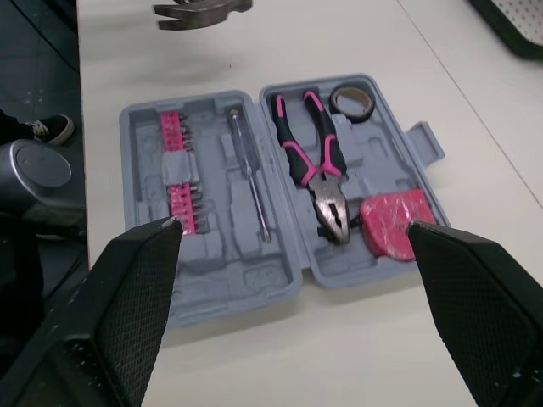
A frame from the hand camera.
Question: depth from camera for pixel (366, 368)
Answer: approx. 22.7 centimeters

Question: nearer the camera? pixel (372, 393) or pixel (480, 287)
Answer: pixel (480, 287)

Question: Taking depth into account, what's the distance between pixel (154, 218) and pixel (235, 254)?
Answer: approx. 7.0 centimeters

Question: Where along the depth axis is pixel (208, 268), counting from the camera?
Answer: approx. 24.3 centimeters

Question: i need the depth for pixel (143, 114)
Answer: approx. 30.1 centimeters

Question: Taking depth into account, what's the distance between pixel (372, 393) and pixel (208, 268)?
Answer: approx. 14.1 centimeters

Question: At what distance from the camera does pixel (235, 254) appear?
Answer: approx. 24.9 centimeters

